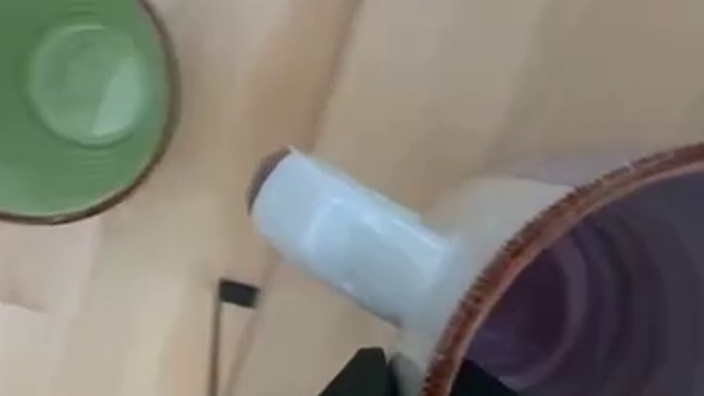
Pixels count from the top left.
Seen from the camera, the point at 561,118 lies at a depth of 18.5cm.
Between the point at 551,343 and the point at 492,160, the greater distance from the camera belongs to the point at 492,160.
Between the point at 599,182 and the point at 362,120, the one more in the foreground is the point at 599,182.
Between the point at 432,287 and the point at 545,295, the one that comes first in depth is the point at 432,287.
